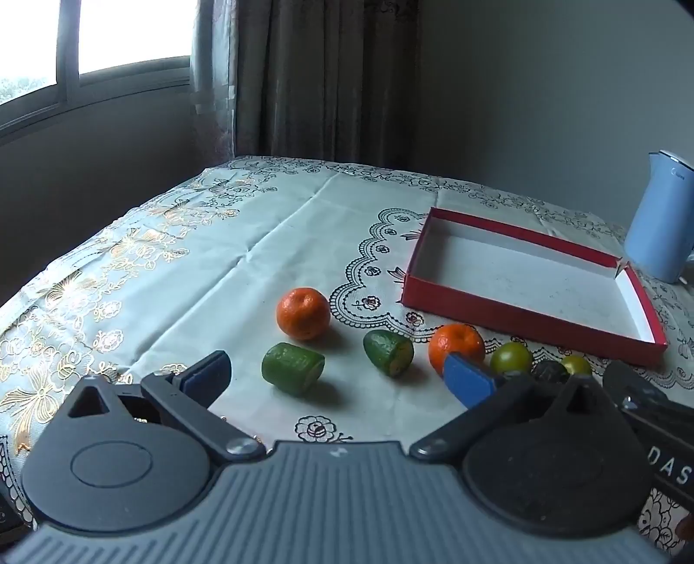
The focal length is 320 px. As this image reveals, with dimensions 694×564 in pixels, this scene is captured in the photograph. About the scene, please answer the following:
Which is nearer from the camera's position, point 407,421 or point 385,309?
point 407,421

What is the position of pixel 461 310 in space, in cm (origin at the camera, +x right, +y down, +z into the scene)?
(11.1, 3.1, 27.6)

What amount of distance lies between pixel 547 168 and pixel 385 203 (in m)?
0.90

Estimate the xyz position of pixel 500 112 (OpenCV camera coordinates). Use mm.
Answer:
(617, -623, 1011)

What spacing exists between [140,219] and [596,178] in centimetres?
136.3

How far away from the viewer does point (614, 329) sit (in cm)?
26.9

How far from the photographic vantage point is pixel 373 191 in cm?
55.0

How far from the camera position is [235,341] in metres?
0.26

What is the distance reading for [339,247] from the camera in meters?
0.39

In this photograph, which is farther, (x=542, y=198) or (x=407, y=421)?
(x=542, y=198)

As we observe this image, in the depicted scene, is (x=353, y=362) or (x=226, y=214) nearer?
(x=353, y=362)

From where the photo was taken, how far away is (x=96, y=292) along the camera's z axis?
291 millimetres

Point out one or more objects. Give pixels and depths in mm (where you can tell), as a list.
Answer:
- shallow red box (512, 315): 255 mm
- light blue electric kettle (659, 217)
- patterned white cloth (195, 269): 337 mm

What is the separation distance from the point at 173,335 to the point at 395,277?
229mm

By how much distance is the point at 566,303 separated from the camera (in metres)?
0.31

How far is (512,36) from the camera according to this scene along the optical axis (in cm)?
82.7

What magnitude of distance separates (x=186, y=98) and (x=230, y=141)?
0.22m

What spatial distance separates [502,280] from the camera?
342mm
